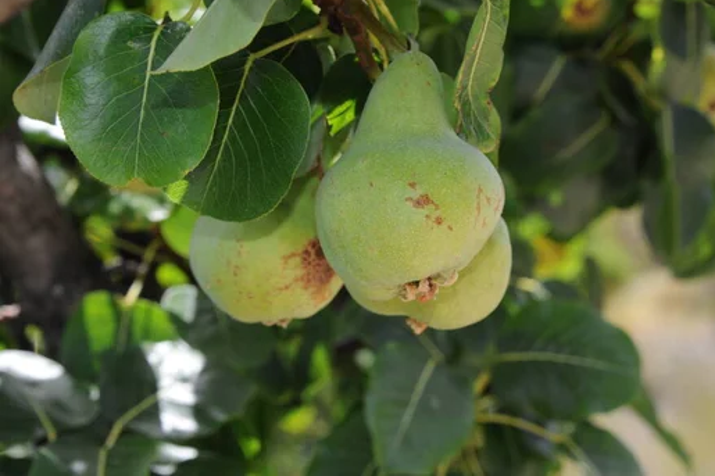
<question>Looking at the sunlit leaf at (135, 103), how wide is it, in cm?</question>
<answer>Approx. 5.1 cm</answer>
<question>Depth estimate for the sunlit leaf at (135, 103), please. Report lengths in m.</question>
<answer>Approx. 0.485 m</answer>
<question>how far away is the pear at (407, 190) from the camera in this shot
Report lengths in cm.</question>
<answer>Approx. 46.2 cm</answer>
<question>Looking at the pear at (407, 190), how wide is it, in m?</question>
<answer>Approx. 0.057 m</answer>
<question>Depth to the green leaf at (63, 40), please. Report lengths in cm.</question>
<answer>Approx. 51.4 cm</answer>
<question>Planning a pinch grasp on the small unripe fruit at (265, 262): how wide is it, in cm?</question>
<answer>Approx. 4.6 cm</answer>
